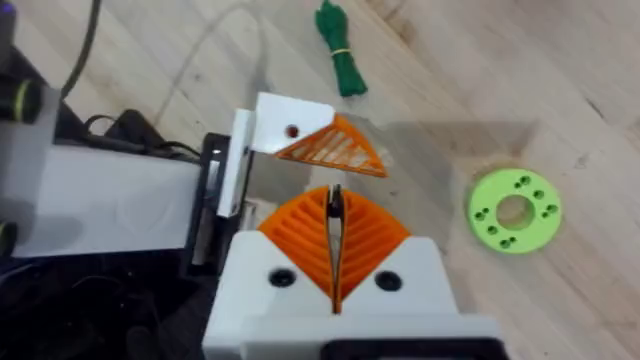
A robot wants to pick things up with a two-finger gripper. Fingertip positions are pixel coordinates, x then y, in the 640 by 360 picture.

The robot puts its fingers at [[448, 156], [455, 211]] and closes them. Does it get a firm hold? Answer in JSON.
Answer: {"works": false, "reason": "misses"}

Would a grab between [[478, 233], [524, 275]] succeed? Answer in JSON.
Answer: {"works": false, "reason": "finger_hits_object"}

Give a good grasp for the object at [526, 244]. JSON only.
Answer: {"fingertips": [[477, 246], [511, 208]]}

